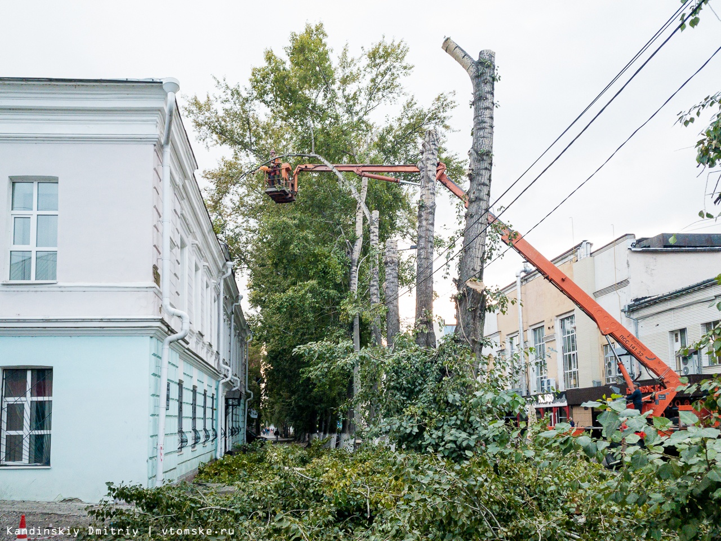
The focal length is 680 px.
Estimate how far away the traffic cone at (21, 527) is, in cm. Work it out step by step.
Edge pixels: (22, 514), (22, 540)
Physical size ≈ 28.1 cm
Size in the image = 540 - 514 = 26 px
Distance = focal length * physical size / size in the image = 680 * 28.1 / 26 = 734.9 cm
